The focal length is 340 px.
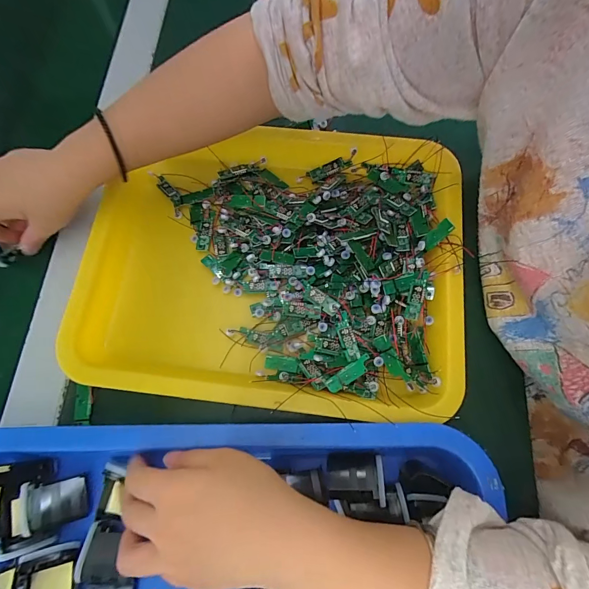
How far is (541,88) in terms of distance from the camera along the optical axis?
0.19 metres

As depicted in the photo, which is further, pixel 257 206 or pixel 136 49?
pixel 136 49

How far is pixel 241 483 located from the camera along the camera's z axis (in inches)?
7.58

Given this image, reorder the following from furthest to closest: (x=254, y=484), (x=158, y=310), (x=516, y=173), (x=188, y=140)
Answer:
(x=158, y=310), (x=188, y=140), (x=516, y=173), (x=254, y=484)

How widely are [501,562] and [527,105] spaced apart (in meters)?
0.26

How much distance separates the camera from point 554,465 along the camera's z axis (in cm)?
28.9

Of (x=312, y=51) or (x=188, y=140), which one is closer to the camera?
(x=312, y=51)

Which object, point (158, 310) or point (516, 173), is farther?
point (158, 310)

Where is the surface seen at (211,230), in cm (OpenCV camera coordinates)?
(-8.1, -6.2, 32.8)

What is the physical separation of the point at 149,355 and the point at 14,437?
106mm

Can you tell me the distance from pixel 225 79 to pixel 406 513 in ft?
1.15

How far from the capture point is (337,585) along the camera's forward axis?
0.16 metres

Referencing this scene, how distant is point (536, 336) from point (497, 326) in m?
0.03

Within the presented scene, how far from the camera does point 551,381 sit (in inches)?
9.21

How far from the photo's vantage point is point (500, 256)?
0.951 ft

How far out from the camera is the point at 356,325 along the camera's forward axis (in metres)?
0.29

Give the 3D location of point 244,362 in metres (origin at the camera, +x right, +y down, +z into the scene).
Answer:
(-0.045, 0.061, 0.295)

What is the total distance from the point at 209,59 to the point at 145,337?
233 mm

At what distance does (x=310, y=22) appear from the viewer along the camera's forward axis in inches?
8.16

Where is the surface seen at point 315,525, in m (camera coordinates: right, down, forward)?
(0.011, 0.125, 0.180)

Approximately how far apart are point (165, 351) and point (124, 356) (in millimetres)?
34

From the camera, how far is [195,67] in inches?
10.10

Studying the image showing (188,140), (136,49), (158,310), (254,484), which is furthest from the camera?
(136,49)
